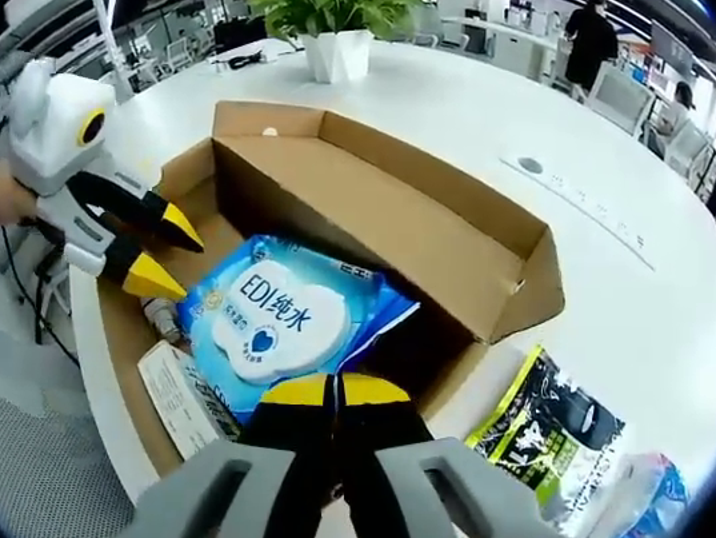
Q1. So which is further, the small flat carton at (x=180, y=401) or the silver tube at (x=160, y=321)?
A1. The more distant is the silver tube.

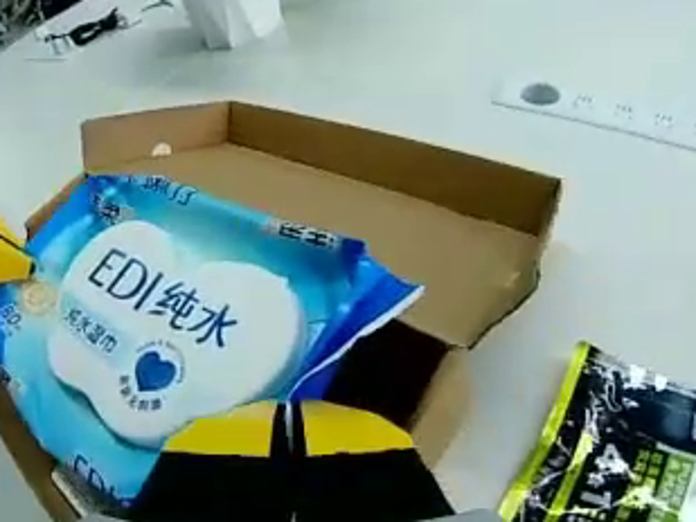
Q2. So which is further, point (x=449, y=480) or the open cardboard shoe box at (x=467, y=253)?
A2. The more distant is the open cardboard shoe box at (x=467, y=253).

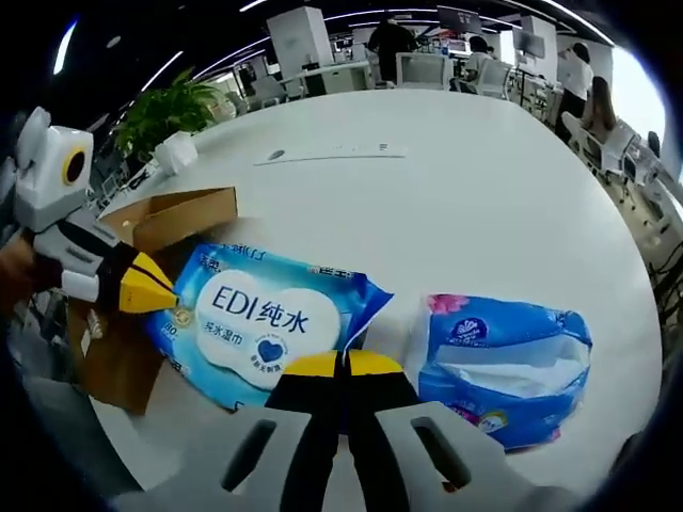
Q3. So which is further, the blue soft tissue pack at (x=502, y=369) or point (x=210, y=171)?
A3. The more distant is point (x=210, y=171).

